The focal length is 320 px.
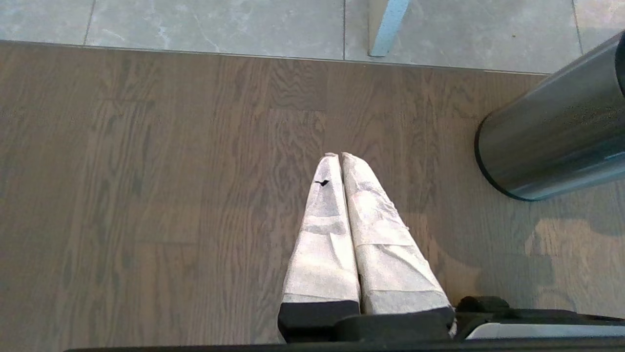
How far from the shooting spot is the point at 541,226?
701mm

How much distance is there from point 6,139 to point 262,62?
0.58 meters

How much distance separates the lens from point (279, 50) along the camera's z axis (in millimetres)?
772

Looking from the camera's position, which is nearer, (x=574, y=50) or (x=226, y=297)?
(x=226, y=297)

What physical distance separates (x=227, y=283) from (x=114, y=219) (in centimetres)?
27.4

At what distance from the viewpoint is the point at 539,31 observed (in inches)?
32.36

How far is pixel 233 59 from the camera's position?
760mm

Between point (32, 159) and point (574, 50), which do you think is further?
point (574, 50)

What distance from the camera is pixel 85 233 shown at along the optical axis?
648 millimetres

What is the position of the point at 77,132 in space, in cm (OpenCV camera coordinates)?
(-52.3, -10.3, 69.6)

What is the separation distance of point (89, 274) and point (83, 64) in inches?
18.92

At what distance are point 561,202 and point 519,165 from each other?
193mm

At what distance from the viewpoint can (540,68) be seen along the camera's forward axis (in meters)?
0.80

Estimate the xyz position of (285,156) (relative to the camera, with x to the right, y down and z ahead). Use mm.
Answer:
(-63, -50, 710)

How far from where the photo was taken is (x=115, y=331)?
60.9 cm

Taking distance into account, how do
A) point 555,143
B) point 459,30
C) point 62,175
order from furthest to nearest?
point 459,30 → point 62,175 → point 555,143

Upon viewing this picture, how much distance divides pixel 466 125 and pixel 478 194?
166 millimetres

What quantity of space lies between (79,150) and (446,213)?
0.82 meters

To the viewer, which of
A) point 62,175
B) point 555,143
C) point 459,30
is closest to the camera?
point 555,143

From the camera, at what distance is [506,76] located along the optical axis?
785mm

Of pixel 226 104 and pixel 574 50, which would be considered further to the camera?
pixel 574 50

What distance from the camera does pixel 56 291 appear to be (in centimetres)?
62.0

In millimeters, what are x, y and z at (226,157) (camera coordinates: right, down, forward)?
(-193, -49, 702)
